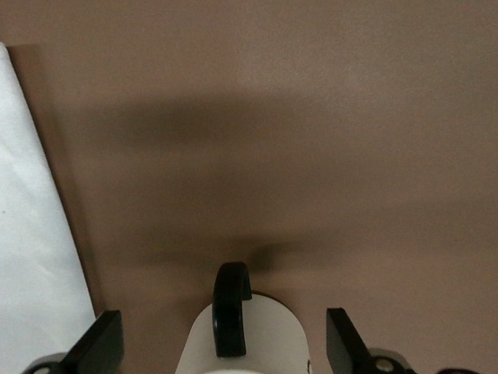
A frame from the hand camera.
Compared with panning left, does panning the camera right carry less or more chance of the cloth at (x=25, y=307) blocking the middle of the view?
Answer:
Less
Which way should the gripper drift, left or right, to bump into the cloth at (x=25, y=307)?
Answer:
Left
